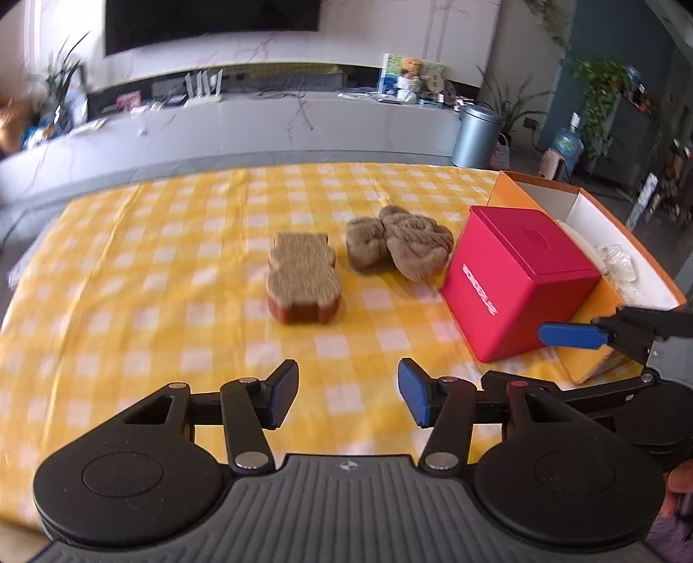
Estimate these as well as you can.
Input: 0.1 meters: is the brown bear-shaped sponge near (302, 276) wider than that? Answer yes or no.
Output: no
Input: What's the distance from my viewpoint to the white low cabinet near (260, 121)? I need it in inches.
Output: 57.2 inches
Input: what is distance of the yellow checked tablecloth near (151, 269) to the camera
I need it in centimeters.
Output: 34.3 centimeters
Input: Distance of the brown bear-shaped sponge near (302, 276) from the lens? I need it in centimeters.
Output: 31.7 centimeters
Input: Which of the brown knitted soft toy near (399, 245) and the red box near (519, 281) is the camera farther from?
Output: the brown knitted soft toy
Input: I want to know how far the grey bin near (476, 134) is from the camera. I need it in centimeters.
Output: 159.4 centimeters
